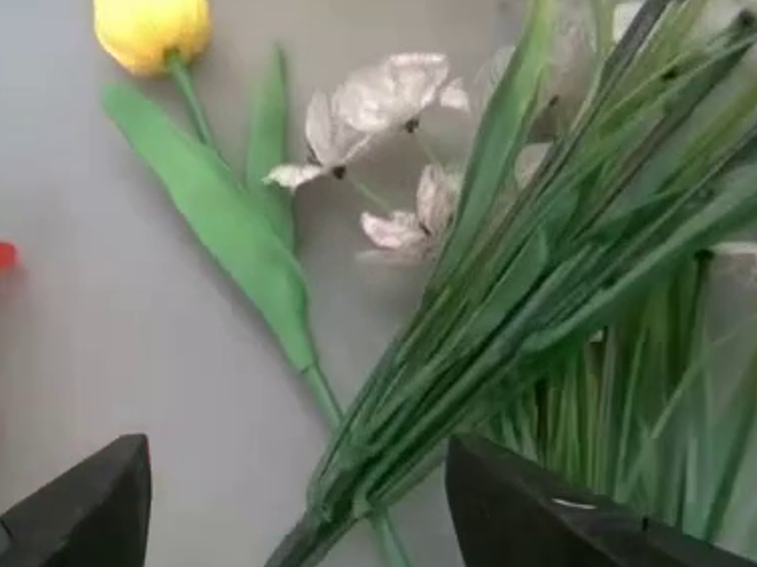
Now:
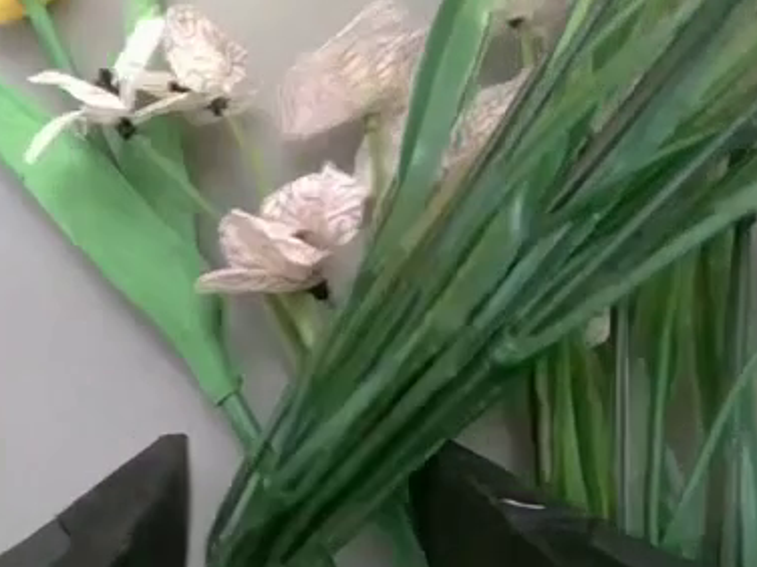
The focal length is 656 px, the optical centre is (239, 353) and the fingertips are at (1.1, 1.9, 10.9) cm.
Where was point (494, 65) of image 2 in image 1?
[535, 132]
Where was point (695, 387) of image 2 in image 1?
[663, 373]
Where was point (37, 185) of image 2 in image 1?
[178, 194]
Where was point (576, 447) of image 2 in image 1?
[576, 411]
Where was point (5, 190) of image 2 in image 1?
[144, 201]
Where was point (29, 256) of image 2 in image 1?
[153, 261]
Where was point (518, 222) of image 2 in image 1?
[543, 249]
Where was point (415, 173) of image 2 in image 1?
[471, 210]
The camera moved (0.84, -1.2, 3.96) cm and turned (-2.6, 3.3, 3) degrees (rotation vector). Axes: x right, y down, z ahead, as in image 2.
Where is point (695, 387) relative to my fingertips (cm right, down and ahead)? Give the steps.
Same point in image 1: (663, 373)
Lens distortion: small
With the camera's turn undone = (663, 373) rotated by (2.6, -3.3, -3) degrees = (611, 323)
Parallax in x = 611 − 695 = -84 px
Pixels from centre = 611 − 239 = 372 px
Depth = (focal length × move right − pixels from centre × move ahead) ÷ parallax = (656 × 0.84 − 372 × 3.96) ÷ (-84) = (551.04 − 1473.12) ÷ (-84) = -922.08 ÷ (-84) = 11.0 cm
Right of the camera = (x − centre x) × depth ÷ focal length = (695 − 239) × 11.0 ÷ 656 = 7.6 cm
Down from the camera = (y − centre y) × depth ÷ focal length = (387 − 353) × 11.0 ÷ 656 = 0.6 cm
From the fingertips = (right, down, depth) − fingertips = (7.6, 0.6, 11.0) − (1.1, 1.9, 10.9) = (6.5, -1.3, 0.1) cm
Between the fingers? no
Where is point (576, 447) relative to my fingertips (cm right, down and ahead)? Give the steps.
Same point in image 1: (576, 411)
Lens distortion: small
With the camera's turn undone = (576, 411) rotated by (2.6, -3.3, -3) degrees = (531, 364)
Parallax in y = 364 − 447 = -83 px
Pixels from centre = 364 − 353 = 11 px
Depth = (focal length × move down − pixels from centre × move ahead) ÷ parallax = (656 × (-1.2) − 11 × 3.96) ÷ (-83) = (-787.2 − 43.56) ÷ (-83) = -830.76 ÷ (-83) = 10.0 cm
Right of the camera = (x − centre x) × depth ÷ focal length = (576 − 239) × 10.0 ÷ 656 = 5.1 cm
Down from the camera = (y − centre y) × depth ÷ focal length = (447 − 353) × 10.0 ÷ 656 = 1.4 cm
From the fingertips = (right, down, depth) − fingertips = (5.1, 1.4, 10.0) − (1.1, 1.9, 10.9) = (4.0, -0.5, -0.9) cm
Between the fingers? maybe
